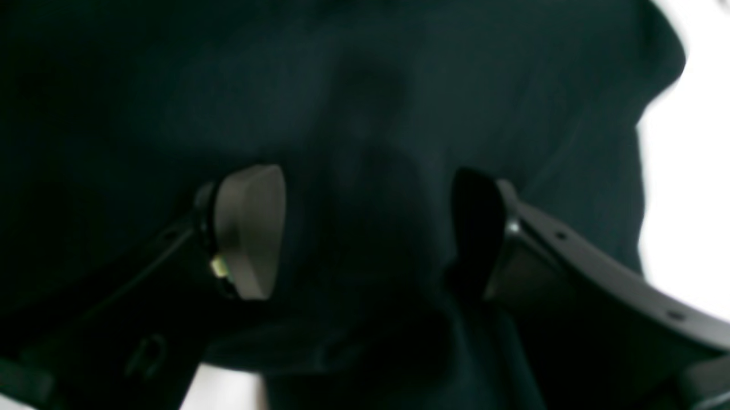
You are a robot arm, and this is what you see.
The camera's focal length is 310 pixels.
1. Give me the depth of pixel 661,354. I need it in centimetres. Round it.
5
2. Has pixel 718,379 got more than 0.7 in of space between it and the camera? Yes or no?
yes
